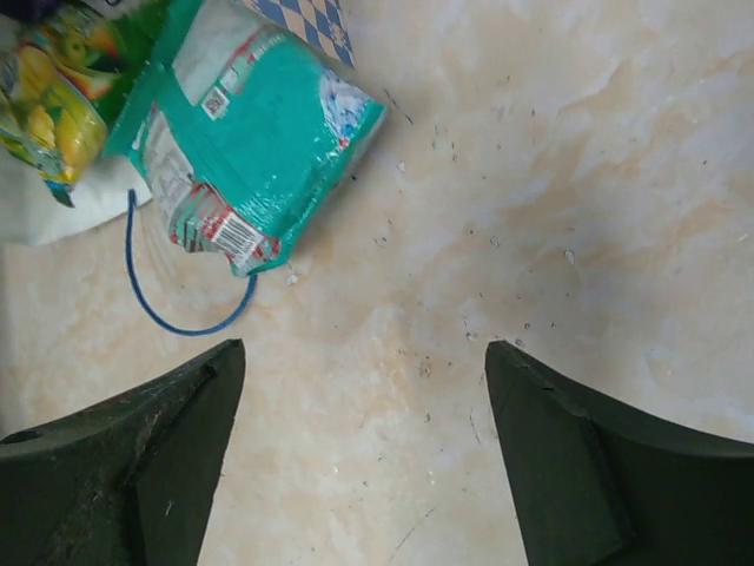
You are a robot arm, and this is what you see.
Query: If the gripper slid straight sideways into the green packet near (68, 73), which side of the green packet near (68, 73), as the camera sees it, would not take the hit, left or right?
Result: Left
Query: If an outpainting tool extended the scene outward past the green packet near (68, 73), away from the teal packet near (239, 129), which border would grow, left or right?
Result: Left
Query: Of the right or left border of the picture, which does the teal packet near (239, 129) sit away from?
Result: Right
